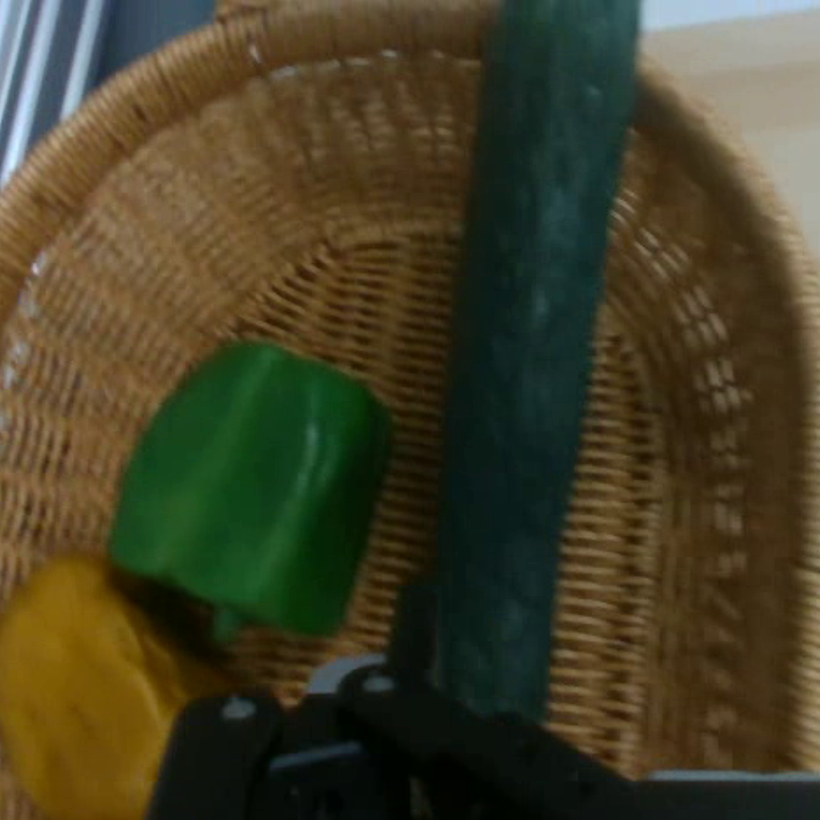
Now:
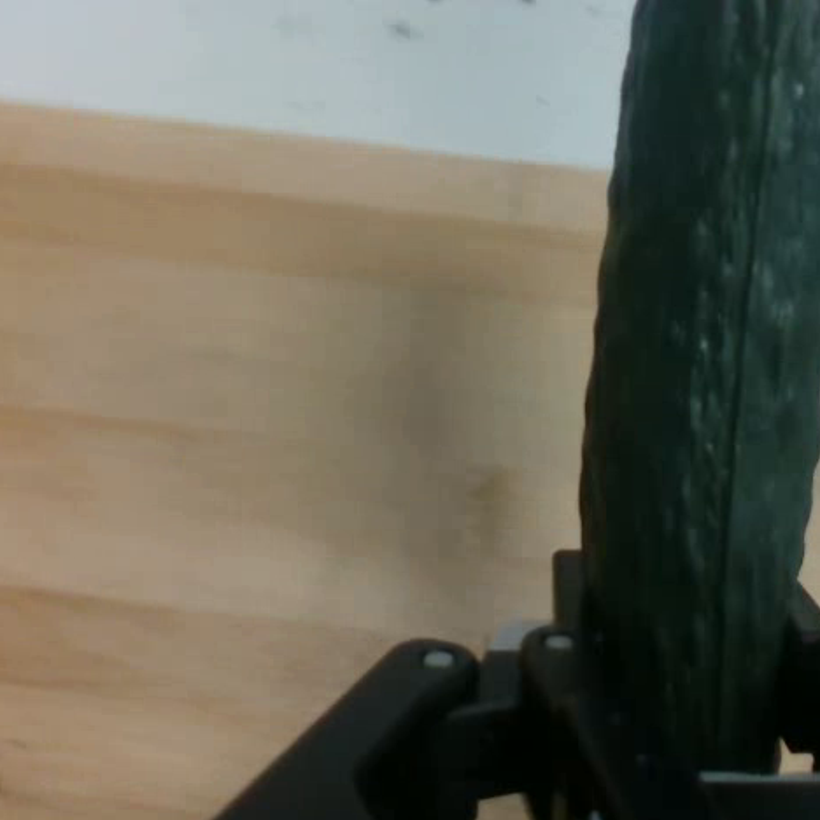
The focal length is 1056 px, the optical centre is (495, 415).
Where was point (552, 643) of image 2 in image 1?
on the gripper
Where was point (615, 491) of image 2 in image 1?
moved
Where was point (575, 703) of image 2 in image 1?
on the gripper
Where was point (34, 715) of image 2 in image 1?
out of view
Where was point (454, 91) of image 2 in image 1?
out of view
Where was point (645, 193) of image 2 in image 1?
moved
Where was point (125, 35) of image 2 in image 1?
out of view
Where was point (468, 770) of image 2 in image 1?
moved
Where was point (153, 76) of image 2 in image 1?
out of view
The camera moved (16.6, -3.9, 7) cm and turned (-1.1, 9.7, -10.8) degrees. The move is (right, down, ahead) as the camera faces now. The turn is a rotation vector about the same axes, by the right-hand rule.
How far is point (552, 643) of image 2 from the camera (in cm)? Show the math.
Match in image 1: it moves with the camera, so can't triangulate
Depth ≈ 13.5 cm
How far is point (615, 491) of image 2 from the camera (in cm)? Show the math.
Match in image 1: it moved, so can't triangulate
Depth ≈ 14.1 cm
